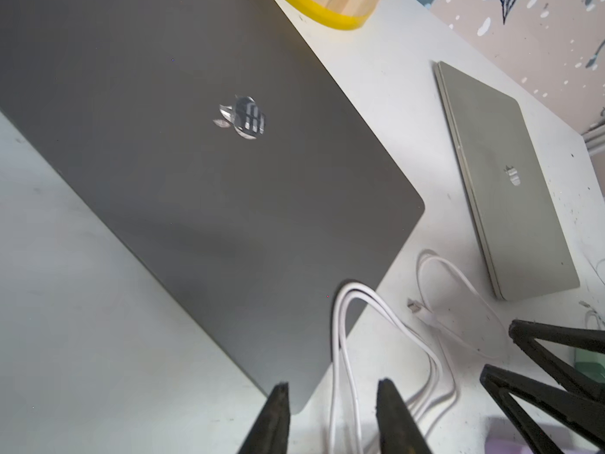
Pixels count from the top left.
**Question:** depth from camera for point (604, 21)
A. 47.0 cm
B. 25.8 cm
C. 7.8 cm
D. 14.2 cm
**Answer:** A

**Question:** distance from camera to point (73, 322)?
A. 15.0 cm
B. 29.8 cm
C. 21.1 cm
**Answer:** A

**Question:** Compared to point (151, 434), how much farther from the lens is point (212, 46)?
A. 4.4 cm
B. 7.2 cm
**Answer:** B

**Question:** Can you tell how far point (346, 65) is from the camera?
A. 58.8 cm
B. 30.4 cm
**Answer:** B

**Question:** Of the two, point (363, 362) and point (131, 398), which one is farther back?
A. point (363, 362)
B. point (131, 398)
**Answer:** A

